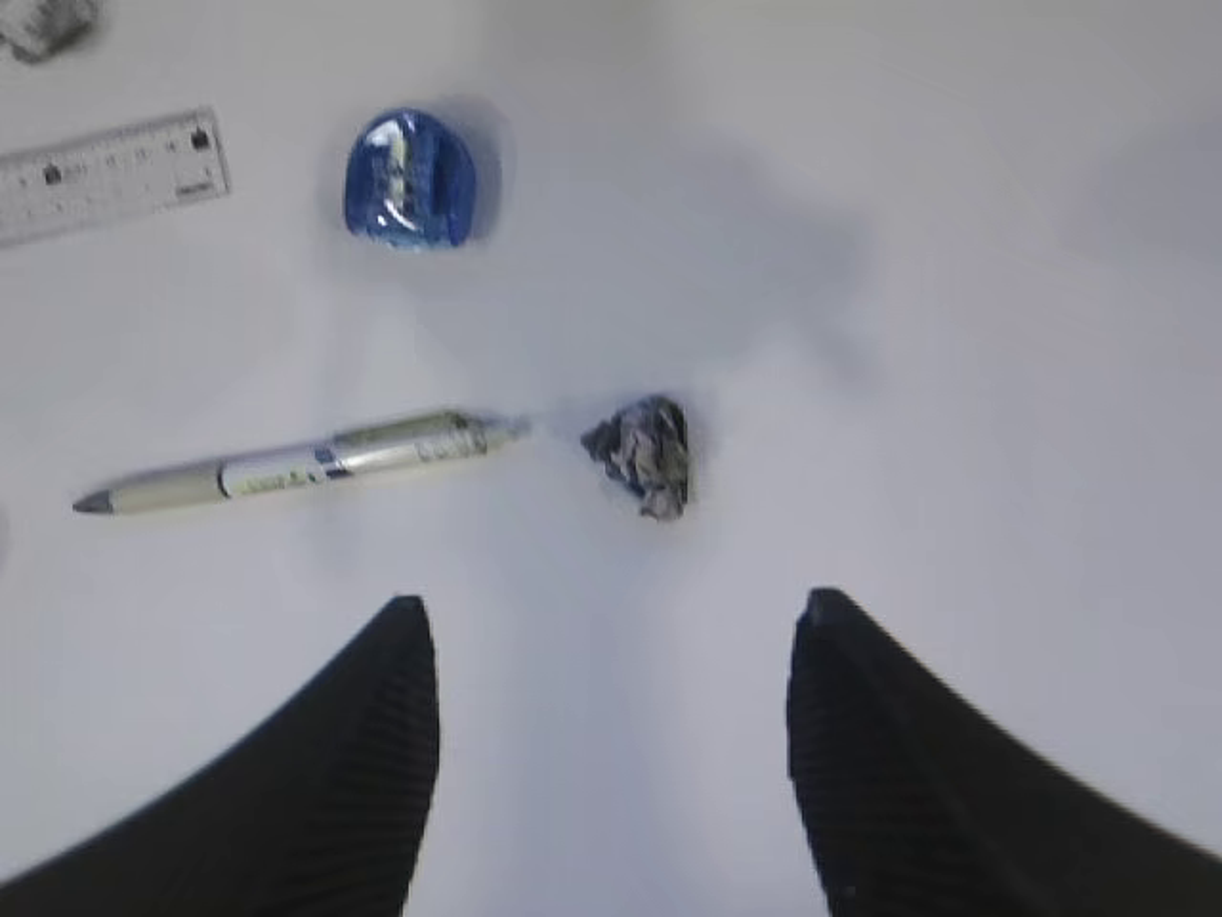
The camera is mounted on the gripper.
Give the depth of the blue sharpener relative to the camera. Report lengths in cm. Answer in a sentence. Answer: Along the camera's viewing axis, the blue sharpener is 27.5 cm out.
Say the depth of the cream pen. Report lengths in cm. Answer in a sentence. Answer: The cream pen appears at a camera distance of 29.2 cm.
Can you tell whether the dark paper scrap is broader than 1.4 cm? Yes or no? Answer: Yes
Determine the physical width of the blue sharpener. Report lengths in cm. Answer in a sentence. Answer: For the blue sharpener, the width is 3.8 cm.
